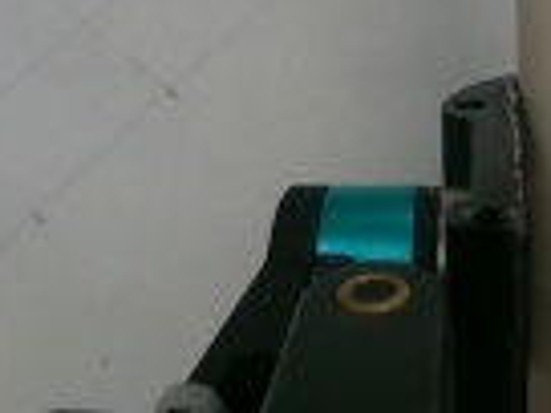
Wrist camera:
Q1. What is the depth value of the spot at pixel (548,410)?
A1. Close to 8.4 centimeters.

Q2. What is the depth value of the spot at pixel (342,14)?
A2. Close to 13.0 centimeters.

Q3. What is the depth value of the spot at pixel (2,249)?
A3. Close to 12.9 centimeters.

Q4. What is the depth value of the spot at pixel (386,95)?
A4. Close to 12.2 centimeters.

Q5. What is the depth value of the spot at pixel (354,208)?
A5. Close to 8.2 centimeters.

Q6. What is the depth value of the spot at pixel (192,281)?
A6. Close to 11.9 centimeters.

